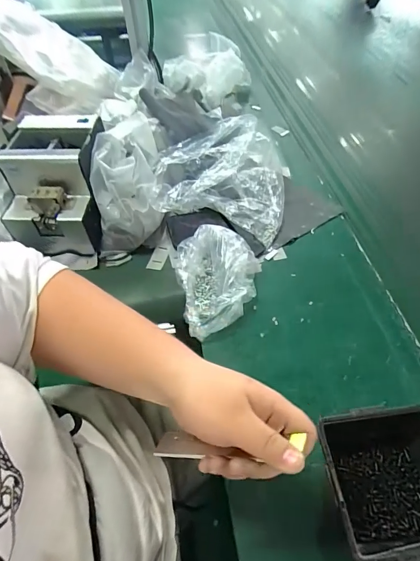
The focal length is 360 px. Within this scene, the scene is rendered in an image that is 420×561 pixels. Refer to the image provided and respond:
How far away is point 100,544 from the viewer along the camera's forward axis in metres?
0.318

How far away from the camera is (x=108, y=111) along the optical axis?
652 mm

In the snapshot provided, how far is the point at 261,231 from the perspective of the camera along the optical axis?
60.0 centimetres

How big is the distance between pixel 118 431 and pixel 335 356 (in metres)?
0.318

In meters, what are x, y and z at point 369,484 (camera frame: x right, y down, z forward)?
(0.166, 0.212, 0.369)

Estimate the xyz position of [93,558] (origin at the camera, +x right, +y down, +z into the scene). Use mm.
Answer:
(-96, 231, 299)

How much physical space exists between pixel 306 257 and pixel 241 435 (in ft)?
1.233

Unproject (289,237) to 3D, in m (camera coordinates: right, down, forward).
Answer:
(0.137, -0.074, 0.607)

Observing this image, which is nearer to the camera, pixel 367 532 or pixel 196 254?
pixel 367 532

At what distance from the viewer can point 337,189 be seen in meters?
0.694

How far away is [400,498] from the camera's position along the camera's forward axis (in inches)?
14.10

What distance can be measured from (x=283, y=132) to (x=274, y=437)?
0.733 meters

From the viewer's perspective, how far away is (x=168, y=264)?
0.578m

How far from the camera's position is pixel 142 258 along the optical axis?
0.582 metres

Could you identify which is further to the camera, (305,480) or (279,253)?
(279,253)

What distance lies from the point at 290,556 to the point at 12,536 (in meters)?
0.255

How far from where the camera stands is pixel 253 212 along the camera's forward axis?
611 millimetres

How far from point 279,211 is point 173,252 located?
0.659ft

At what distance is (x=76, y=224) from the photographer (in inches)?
21.26

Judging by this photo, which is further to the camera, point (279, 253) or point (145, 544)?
point (279, 253)

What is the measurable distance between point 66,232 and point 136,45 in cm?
46.1

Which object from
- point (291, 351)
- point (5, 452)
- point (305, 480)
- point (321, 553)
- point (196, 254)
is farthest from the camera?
point (196, 254)

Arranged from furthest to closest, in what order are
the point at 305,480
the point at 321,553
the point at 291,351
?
the point at 291,351, the point at 305,480, the point at 321,553
